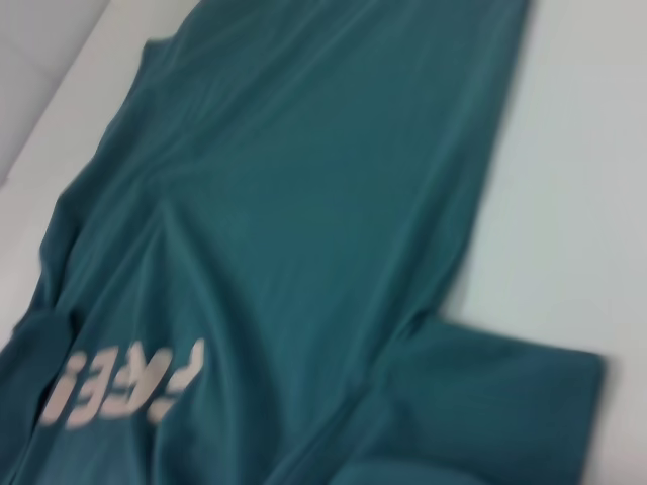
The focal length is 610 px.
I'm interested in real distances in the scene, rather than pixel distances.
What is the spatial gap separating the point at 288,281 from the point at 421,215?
3.44 inches

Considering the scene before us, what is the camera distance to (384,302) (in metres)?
0.288

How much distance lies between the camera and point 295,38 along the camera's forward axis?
1.732 feet

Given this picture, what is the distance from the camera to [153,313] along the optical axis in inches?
16.60

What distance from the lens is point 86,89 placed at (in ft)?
2.942

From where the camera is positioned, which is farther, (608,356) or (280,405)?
(280,405)

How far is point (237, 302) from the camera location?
0.365 m

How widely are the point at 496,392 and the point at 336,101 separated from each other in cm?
25.5

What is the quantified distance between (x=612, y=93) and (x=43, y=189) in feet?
2.237

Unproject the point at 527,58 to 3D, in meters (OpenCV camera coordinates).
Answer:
(0.106, -0.100, 0.330)

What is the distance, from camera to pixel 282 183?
0.414 m

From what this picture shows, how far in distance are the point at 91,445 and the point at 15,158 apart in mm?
721

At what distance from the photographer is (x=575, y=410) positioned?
0.216 meters

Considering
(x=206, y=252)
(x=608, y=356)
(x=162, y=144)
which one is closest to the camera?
(x=608, y=356)

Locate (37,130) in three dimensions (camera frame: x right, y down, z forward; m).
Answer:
(-0.449, -0.178, 0.954)

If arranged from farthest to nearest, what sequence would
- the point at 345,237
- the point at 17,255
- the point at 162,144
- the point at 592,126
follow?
the point at 17,255 > the point at 162,144 > the point at 345,237 > the point at 592,126

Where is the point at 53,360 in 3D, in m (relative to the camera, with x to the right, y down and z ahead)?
(-0.212, 0.088, 0.474)

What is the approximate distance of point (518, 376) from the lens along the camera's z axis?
0.773 feet

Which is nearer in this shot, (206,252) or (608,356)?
(608,356)

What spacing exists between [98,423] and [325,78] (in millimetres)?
285

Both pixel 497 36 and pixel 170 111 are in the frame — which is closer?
pixel 497 36

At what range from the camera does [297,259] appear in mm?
356

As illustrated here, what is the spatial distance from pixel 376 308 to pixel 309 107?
0.209 meters
